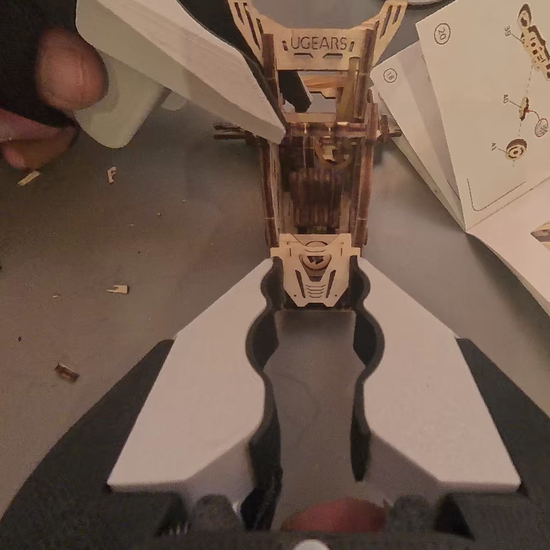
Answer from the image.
Depth ordering question: the surface at 404,198 in front of the surface at 79,3 relative to the camera?

No

what is the distance from camera to the surface at 25,470 minus the distance to the surface at 455,88
Use a full sentence.

Relative to the surface at 455,88, the surface at 25,470 is further back by 1.1 inches.

Judging from the image, how far is the surface at 455,88 from the surface at 203,295? Use a full sentence.

The straight-line distance between the surface at 455,88 and the surface at 203,295 is 5.4 inches.

How far back from the lens is the surface at 15,321? Use a full sentence.

From where the picture was taken, the surface at 15,321 is about 7.6 inches away.

Is the surface at 332,298 more than 10 inches from where the picture was taken?

No

Find the depth of the surface at 203,295. Use a full sentence.

The surface at 203,295 lies at roughly 7.2 inches from the camera.

